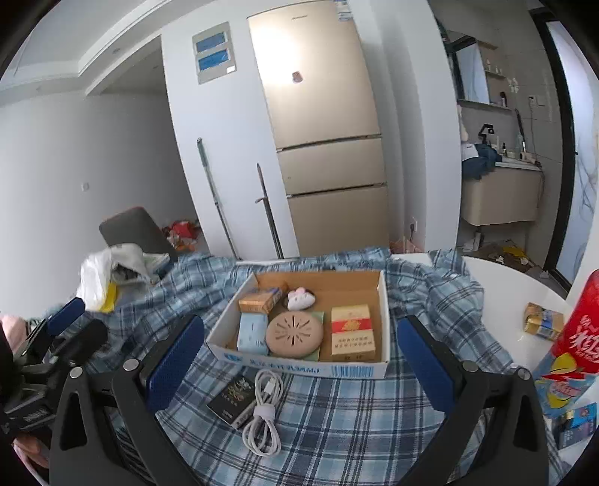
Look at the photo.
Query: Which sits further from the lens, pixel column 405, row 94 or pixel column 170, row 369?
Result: pixel column 405, row 94
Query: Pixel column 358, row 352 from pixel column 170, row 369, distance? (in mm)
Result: 236 mm
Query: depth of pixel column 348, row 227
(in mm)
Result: 1199 mm
